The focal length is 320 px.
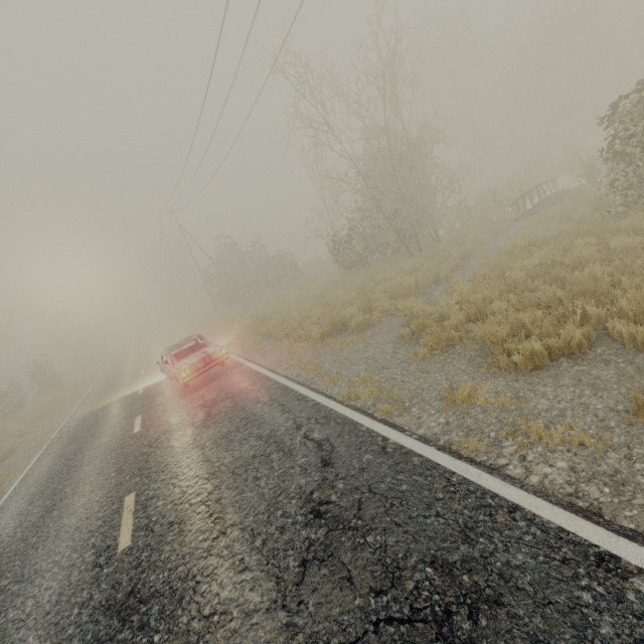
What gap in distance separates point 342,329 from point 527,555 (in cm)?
845

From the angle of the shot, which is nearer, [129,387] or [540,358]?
[540,358]

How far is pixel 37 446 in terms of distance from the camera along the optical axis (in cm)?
1342

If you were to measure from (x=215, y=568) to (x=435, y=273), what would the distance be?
1121 centimetres

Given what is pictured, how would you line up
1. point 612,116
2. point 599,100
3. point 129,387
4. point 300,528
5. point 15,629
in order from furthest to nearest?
point 599,100
point 129,387
point 612,116
point 15,629
point 300,528

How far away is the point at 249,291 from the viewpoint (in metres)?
33.3

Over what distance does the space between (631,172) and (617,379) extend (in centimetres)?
860

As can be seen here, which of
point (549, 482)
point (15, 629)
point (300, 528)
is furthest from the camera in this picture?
point (15, 629)

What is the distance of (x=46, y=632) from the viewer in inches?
142

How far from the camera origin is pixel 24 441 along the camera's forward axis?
602 inches

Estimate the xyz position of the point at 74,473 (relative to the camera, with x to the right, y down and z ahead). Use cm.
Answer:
(-605, 371, 789)

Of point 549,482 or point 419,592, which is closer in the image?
point 419,592

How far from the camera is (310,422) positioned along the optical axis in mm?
5633

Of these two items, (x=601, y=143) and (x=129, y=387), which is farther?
(x=601, y=143)

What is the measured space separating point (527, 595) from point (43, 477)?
37.1 ft

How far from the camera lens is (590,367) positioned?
431cm

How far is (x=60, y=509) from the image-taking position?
250 inches

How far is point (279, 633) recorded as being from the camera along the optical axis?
103 inches

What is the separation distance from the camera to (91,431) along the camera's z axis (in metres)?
11.0

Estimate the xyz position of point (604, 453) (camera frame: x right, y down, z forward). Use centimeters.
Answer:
(276, 129, 315)

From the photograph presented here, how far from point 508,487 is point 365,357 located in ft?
15.7
